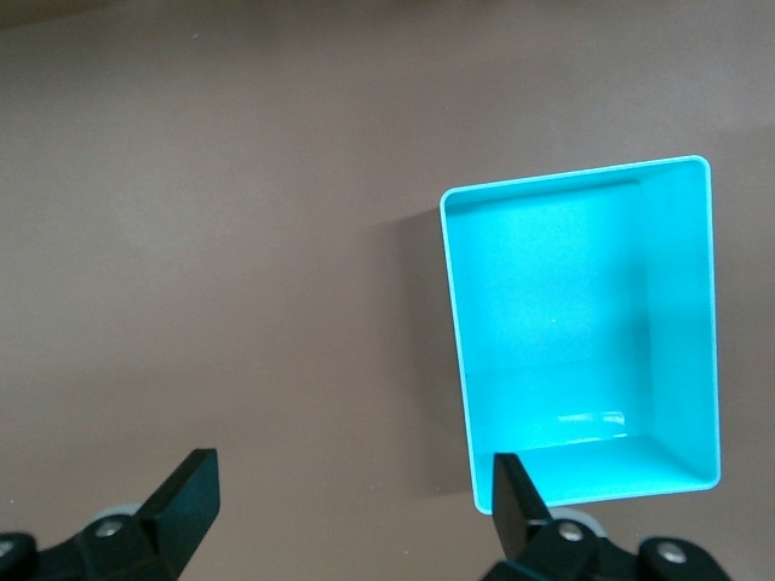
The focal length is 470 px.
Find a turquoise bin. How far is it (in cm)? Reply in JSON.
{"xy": [579, 271], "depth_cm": 53.1}
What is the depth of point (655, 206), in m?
0.488
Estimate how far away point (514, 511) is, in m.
0.121
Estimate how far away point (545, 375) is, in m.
0.548
